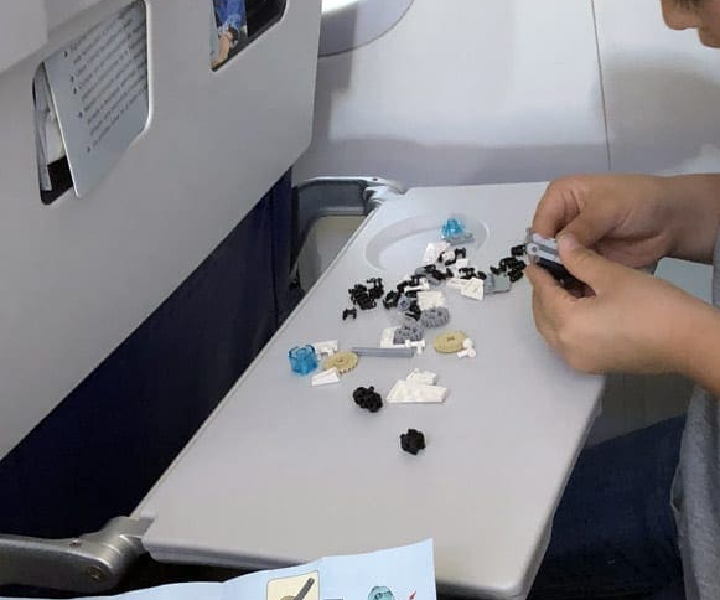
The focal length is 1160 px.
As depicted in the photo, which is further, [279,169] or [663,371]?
[279,169]

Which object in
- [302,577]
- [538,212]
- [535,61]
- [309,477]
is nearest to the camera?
[302,577]

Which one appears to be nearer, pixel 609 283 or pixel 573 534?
pixel 609 283

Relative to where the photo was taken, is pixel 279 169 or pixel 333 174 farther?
pixel 333 174

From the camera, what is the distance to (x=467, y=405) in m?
0.70

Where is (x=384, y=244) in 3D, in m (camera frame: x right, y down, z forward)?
(0.02, -0.04, 0.92)

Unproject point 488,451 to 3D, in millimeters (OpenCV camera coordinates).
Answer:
(73, 86, 653)

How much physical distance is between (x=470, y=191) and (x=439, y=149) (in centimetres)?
17

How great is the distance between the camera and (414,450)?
656 mm

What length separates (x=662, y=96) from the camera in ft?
3.40

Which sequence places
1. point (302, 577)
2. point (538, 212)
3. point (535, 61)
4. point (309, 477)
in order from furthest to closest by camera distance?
point (535, 61) → point (538, 212) → point (309, 477) → point (302, 577)

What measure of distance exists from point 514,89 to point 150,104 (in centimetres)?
47

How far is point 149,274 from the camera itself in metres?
0.73

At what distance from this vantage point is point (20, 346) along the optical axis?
605mm

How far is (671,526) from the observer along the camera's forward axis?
2.84 ft

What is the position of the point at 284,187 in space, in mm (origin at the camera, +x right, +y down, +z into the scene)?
(-65, -97, 1017)

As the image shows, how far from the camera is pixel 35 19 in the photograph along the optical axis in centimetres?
50

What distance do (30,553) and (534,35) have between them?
2.13ft

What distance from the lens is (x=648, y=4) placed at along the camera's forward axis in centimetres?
99

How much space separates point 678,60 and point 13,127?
2.14 feet

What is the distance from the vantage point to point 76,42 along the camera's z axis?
595 millimetres

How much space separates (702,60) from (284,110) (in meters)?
0.38

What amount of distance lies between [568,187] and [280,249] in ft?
1.01
